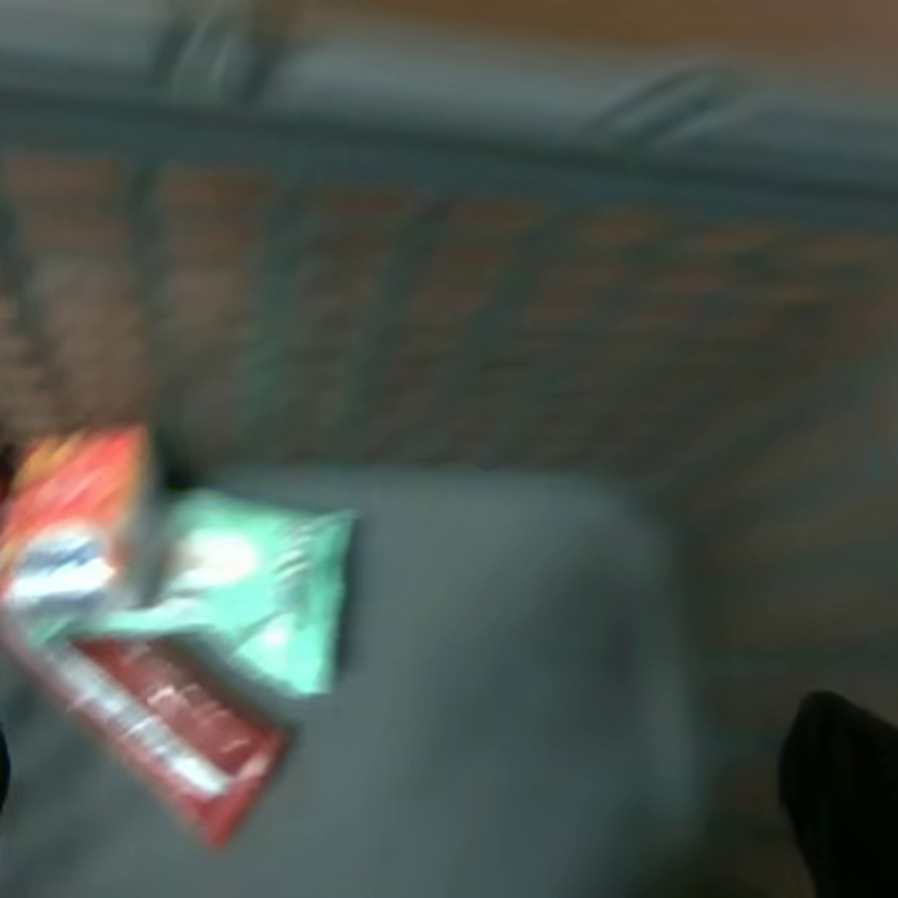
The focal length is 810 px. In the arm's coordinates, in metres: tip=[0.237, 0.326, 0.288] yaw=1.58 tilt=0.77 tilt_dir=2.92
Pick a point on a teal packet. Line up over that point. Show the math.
Teal packet: at (255, 557)
Where the gripper would land: (250, 700)
Error right in the picture ≈ -0.002 m
Error up in the picture ≈ 0.060 m
Picture right, in the arm's axes = (cos(yaw), sin(yaw)) = (cos(1.58), sin(1.58)) = (-0.009, 1.000)
Picture up, in the arm's axes = (-sin(yaw), cos(yaw)) = (-1.000, -0.009)
Move = error right * picture right + error up * picture up = -0.002 * (-0.009, 1.000) + 0.060 * (-1.000, -0.009) = (-0.060, -0.003) m
Goal = tip + move = (0.237, 0.326) + (-0.060, -0.003) = (0.177, 0.323) m
Distance to move = sqrt((-0.060)^2 + (-0.003)^2) = 0.060 m
Lined up already (within 0.02 m)? 0.060 >= 0.02, so no
